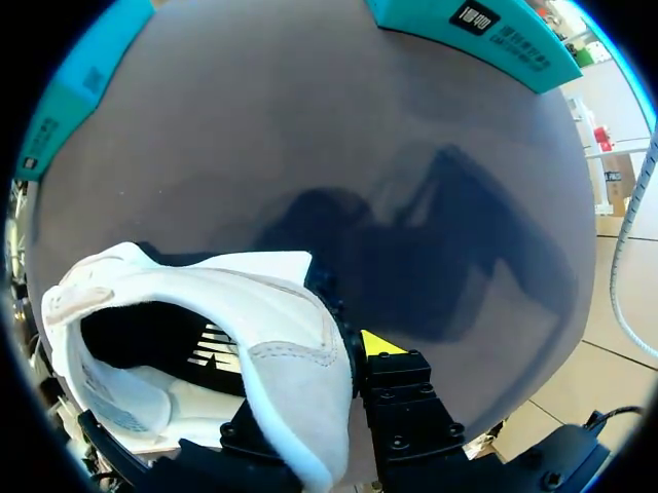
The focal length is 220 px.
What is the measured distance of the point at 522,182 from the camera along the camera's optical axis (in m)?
0.194

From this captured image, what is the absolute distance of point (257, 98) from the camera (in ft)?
0.458

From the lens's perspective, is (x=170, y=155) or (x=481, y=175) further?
(x=481, y=175)

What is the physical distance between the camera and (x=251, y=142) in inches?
5.65

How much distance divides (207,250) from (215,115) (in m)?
0.117

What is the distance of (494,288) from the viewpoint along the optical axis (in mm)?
194

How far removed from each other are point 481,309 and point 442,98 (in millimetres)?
230

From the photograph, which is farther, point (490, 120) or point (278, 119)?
point (490, 120)

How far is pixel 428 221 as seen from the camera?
17.3 cm

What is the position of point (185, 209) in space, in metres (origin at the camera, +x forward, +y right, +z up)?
(0.138, -0.127, 0.035)

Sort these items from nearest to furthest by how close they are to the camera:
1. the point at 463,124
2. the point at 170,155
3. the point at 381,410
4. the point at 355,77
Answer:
the point at 381,410, the point at 170,155, the point at 355,77, the point at 463,124

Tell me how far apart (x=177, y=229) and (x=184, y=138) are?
8.1cm

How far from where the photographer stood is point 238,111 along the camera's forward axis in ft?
0.453

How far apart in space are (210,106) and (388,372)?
23.1 centimetres

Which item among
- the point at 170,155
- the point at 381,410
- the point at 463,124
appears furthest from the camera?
the point at 463,124

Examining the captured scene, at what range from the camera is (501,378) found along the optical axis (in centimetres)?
21.6

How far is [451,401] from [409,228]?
0.225m

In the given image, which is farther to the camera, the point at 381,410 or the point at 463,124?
the point at 463,124

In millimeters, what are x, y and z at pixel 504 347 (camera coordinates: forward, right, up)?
(208, 214, -127)

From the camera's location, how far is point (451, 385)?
0.196m

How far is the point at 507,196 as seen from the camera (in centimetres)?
18.9

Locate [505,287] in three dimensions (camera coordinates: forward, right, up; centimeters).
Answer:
(19.8, 18.8, -4.0)

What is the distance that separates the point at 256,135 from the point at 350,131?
0.075 meters
